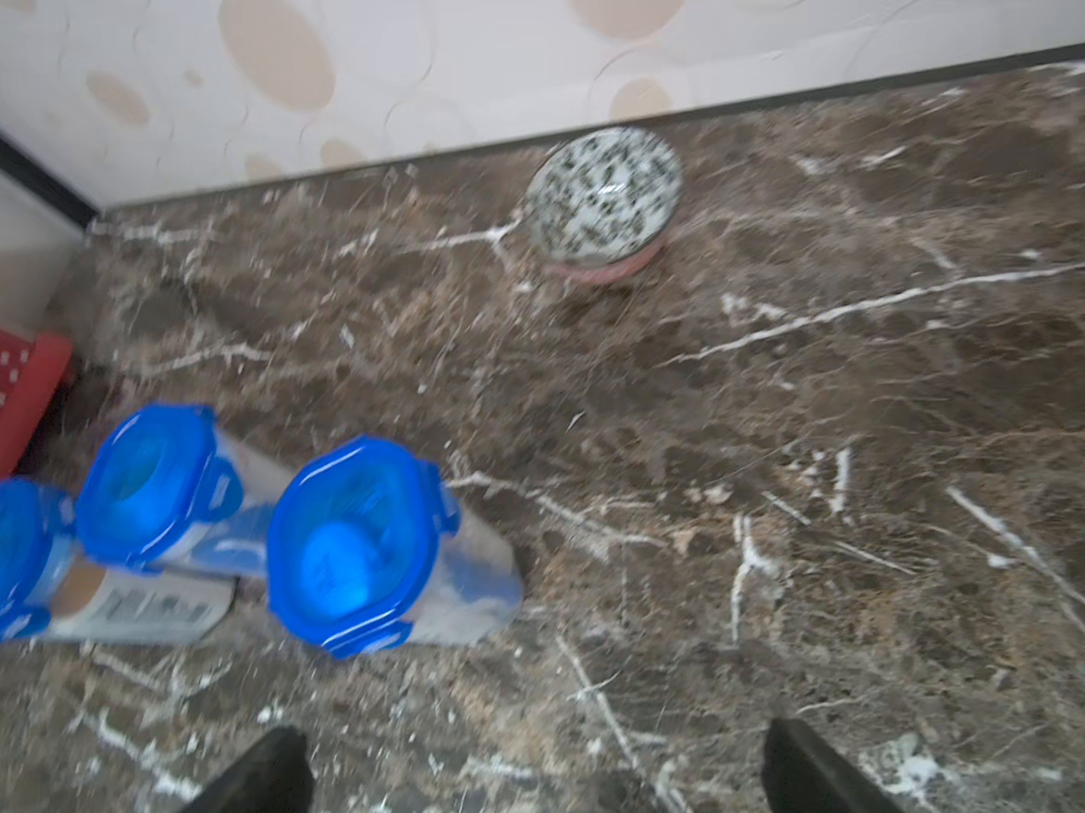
open gripper how much for the patterned bowl located at (602, 196) (m)?
Answer: 0.11
Need depth of the patterned bowl located at (602, 196) from the camera. Report lengths in m.
Answer: 0.42
